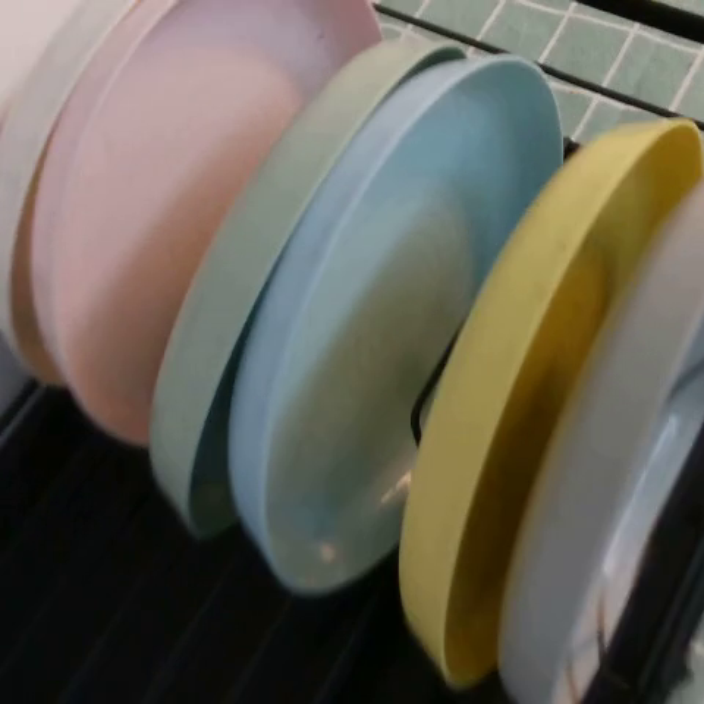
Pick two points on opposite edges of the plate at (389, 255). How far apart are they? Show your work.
Real size: about 16.5 cm
Opposite edges: (268, 561), (485, 59)
Size in the image = sqrt((485 - 268)^2 + (561 - 59)^2) = 547 px
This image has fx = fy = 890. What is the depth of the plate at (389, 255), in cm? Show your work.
Depth = focal length * real size / size in the image = 890 * 16.5 / 547 = 26.8 cm
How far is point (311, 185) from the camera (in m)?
0.244
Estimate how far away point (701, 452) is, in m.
0.385
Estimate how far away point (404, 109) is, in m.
0.256
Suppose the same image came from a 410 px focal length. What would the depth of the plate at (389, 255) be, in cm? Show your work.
Depth = focal length * real size / size in the image = 410 * 16.5 / 547 = 12.4 cm
